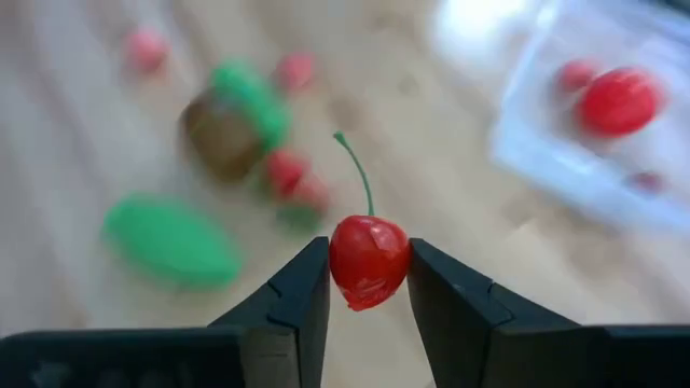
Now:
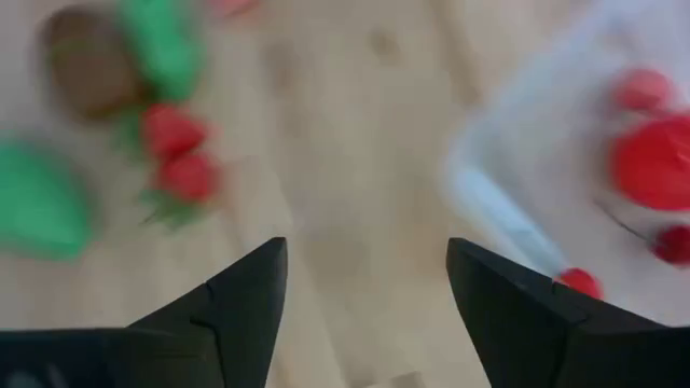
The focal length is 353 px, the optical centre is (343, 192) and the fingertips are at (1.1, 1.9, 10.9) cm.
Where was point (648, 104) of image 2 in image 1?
[585, 80]
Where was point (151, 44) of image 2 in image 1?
[257, 111]
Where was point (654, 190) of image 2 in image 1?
[611, 122]
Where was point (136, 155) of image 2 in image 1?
[263, 198]
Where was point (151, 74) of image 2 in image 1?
[261, 133]
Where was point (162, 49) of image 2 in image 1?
[265, 112]
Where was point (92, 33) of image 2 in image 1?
[221, 109]
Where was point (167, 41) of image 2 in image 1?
[264, 105]
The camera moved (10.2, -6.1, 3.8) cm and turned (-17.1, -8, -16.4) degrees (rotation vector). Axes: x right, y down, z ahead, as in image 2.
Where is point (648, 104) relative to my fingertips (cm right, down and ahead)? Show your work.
Match in image 1: (585, 80)
Lens distortion: small
Corrected for the turn = (585, 80) rotated by (17.1, 8, 16.4) degrees = (752, 32)
Shift in x = 752 − 648 = 104 px
Pixels from centre = 752 − 343 = 409 px
Depth = (focal length × move right − pixels from centre × move ahead) / shift = (353 × 10.2 − 409 × 3.8) / 104 = (3600.6 − 1554.2) / 104 = 2046.4 / 104 = 19.7 cm
Right of the camera ≈ 17.3 cm
Down from the camera ≈ -5.0 cm
Offset = (right, down, depth) − fingertips = (17.3, -5.0, 19.7) − (1.1, 1.9, 10.9) = (16.2, -6.9, 8.8) cm
Would closing now pinch that exact spot? no
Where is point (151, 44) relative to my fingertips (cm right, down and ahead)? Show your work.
Match in image 1: (257, 111)
Lens distortion: small
Corrected for the turn = (257, 111) rotated by (17.1, 8, 16.4) degrees = (345, -25)
Shift in x = 345 − 151 = 194 px
Pixels from centre = 345 − 343 = 2 px
Depth = (focal length × move right − pixels from centre × move ahead) / shift = (353 × 10.2 − 2 × 3.8) / 194 = (3600.6 − 7.6) / 194 = 3593 / 194 = 18.5 cm
Right of the camera ≈ -10.2 cm
Down from the camera ≈ -7.9 cm
Offset = (right, down, depth) − fingertips = (-10.2, -7.9, 18.5) − (1.1, 1.9, 10.9) = (-11.3, -9.8, 7.6) cm
Would closing now pinch that exact spot? no
